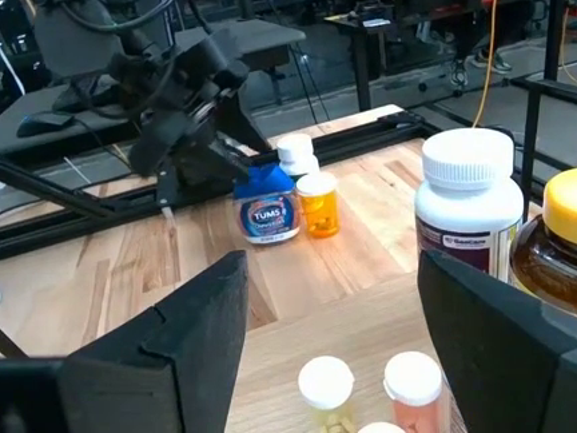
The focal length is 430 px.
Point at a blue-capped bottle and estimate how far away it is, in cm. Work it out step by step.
Pixel: (266, 199)
Opposite edges: (260, 167), (274, 242)
Span in pixels = sqrt((274 - 260)**2 + (242 - 167)**2) = 76 px
True span ~ 8.7 cm
Distance from the camera = focal length * true span / span in pixels = 430 * 8.7 / 76 = 49.2 cm
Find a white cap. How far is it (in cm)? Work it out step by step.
Pixel: (468, 154)
Opposite edges: (424, 159), (513, 159)
Span in pixels = 513 - 424 = 89 px
True span ~ 4.8 cm
Distance from the camera = focal length * true span / span in pixels = 430 * 4.8 / 89 = 23.2 cm
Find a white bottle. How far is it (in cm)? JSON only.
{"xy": [468, 194], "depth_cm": 24.3}
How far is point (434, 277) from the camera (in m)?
0.095
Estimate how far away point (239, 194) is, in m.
0.482
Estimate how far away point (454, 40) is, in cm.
295.8
